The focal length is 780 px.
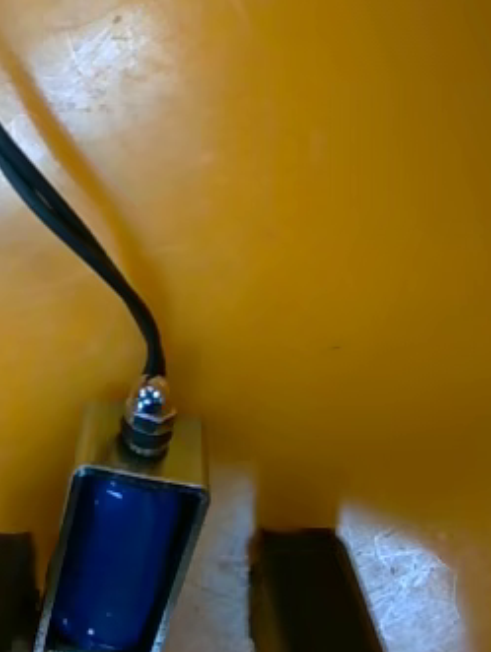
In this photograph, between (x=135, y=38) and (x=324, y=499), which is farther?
(x=324, y=499)

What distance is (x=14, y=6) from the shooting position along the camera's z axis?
0.083m

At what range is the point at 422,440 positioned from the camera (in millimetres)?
103

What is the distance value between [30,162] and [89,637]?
0.057m

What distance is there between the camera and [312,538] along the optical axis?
10.3 cm

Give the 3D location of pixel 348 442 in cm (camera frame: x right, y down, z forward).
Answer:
(1.3, 1.4, 10.3)

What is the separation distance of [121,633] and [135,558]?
0.036 feet

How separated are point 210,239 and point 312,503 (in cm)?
3.7

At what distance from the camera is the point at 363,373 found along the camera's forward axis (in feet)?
0.327

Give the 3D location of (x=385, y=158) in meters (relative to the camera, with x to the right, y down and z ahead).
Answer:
(0.016, -0.019, 0.090)

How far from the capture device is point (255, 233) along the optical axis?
0.306 ft

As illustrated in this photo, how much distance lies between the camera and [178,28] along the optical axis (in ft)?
0.278

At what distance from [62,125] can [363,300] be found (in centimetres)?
4.2

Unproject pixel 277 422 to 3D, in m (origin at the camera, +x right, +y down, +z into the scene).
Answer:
(0.004, 0.012, 0.102)

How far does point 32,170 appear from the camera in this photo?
8.9cm

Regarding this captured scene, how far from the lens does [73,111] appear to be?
8.8 cm

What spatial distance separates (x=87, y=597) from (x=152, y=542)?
11 mm

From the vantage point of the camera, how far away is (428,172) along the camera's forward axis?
0.298 feet

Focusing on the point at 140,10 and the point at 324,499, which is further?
the point at 324,499
